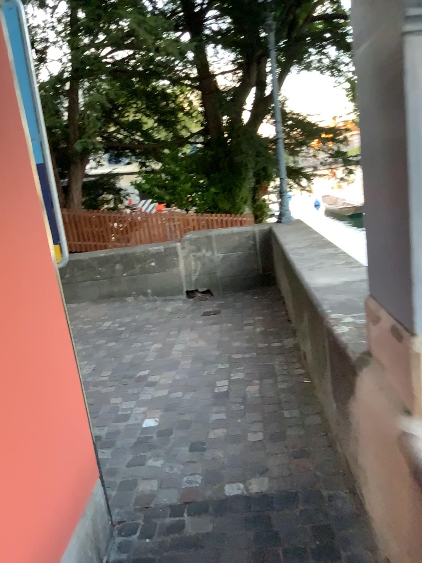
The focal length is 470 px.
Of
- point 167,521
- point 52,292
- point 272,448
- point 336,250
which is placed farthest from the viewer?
point 336,250

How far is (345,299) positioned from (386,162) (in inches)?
47.1

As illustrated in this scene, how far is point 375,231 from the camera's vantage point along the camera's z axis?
1393 mm

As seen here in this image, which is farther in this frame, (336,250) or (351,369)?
(336,250)

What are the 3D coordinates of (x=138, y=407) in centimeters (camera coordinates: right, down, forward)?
(-46, 84, 300)

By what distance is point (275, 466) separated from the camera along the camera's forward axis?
2.21 m

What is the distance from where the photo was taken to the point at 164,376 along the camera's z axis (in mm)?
3467

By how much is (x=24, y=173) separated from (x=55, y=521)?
105cm

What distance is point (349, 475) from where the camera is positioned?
6.43ft

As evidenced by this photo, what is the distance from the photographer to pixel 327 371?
97.6 inches

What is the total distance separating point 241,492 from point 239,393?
0.99 m

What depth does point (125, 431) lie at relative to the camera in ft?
8.88

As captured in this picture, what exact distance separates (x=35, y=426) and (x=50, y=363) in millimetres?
211

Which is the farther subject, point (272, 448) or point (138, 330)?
point (138, 330)

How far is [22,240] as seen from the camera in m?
1.40

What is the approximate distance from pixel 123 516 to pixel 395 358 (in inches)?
52.6

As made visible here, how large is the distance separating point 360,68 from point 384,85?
0.28m

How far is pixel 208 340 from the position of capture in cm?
419

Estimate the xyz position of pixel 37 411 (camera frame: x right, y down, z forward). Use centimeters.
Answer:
(-50, 39, 136)

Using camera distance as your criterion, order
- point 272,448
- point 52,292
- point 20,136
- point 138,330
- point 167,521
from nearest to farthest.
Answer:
point 20,136, point 52,292, point 167,521, point 272,448, point 138,330

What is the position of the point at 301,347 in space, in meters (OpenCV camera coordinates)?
(0.69, 0.55, 3.54)

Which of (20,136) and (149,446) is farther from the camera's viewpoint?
(149,446)

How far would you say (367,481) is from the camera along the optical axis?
1.72 m
